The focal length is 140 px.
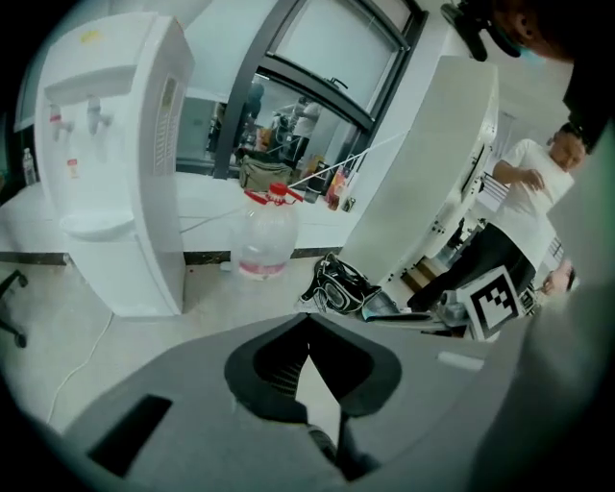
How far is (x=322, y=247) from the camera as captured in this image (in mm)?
1076

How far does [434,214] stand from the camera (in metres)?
0.653

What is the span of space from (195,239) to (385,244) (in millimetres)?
1096

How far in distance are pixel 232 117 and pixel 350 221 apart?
97.1 centimetres

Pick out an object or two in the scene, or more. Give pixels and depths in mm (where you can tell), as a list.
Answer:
- red cap (278, 189): 457 mm
- white water dispenser (125, 193)

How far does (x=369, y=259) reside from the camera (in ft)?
3.306

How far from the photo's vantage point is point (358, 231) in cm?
107.8

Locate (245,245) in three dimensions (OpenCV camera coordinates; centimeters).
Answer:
(-21.9, 1.1, 47.5)

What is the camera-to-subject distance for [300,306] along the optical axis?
709 millimetres

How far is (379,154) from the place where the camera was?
0.873 metres

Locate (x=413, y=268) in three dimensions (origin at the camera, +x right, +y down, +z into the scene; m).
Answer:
(1.190, 0.301, 1.423)

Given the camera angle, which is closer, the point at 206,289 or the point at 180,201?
the point at 180,201

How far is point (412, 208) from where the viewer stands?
29.63 inches

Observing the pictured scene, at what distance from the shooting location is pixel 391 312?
78.1 cm

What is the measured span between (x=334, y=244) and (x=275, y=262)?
0.681 meters

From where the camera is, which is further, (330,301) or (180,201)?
(330,301)

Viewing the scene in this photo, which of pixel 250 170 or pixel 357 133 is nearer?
pixel 250 170

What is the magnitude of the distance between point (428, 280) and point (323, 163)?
5.474 feet
